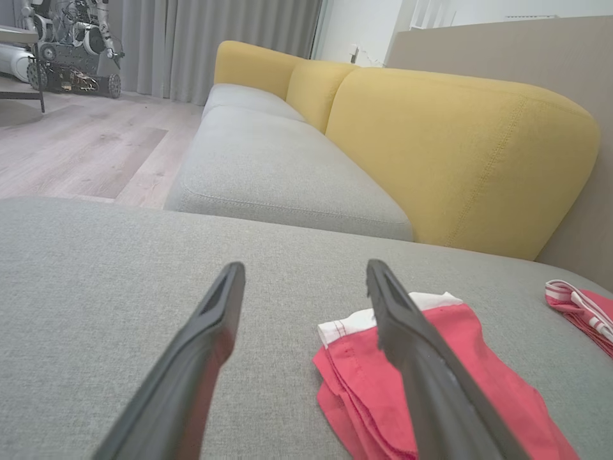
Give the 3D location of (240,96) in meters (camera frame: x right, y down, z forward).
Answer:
(-0.400, -0.811, 1.919)

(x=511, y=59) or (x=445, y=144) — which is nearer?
(x=445, y=144)

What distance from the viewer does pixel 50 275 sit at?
0.891 feet

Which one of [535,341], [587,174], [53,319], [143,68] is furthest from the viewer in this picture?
[143,68]

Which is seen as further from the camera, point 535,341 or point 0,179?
point 0,179

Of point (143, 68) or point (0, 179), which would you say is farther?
point (143, 68)

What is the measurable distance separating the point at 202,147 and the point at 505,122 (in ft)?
2.296

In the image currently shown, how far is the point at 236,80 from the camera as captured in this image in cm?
266.7

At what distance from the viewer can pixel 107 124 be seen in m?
2.017

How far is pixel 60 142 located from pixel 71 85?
4.731 ft

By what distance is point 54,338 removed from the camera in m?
0.217

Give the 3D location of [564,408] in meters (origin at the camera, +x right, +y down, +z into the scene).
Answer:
(0.232, 0.161, 0.266)

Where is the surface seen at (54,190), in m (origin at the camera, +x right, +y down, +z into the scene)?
(-0.934, -0.147, 1.131)

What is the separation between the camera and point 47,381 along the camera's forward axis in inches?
7.44

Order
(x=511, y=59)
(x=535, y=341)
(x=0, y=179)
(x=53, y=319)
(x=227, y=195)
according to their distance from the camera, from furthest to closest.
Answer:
(x=0, y=179) > (x=511, y=59) > (x=227, y=195) > (x=535, y=341) > (x=53, y=319)

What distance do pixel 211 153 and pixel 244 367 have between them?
2.117 ft

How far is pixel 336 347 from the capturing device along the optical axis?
0.766ft

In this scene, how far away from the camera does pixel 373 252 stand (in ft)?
1.485

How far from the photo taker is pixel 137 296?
26.8 cm

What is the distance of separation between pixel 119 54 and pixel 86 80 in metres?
0.375

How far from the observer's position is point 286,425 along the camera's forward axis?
0.201m

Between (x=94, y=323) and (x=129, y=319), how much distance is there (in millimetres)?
24

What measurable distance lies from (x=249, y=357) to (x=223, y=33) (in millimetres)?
3720
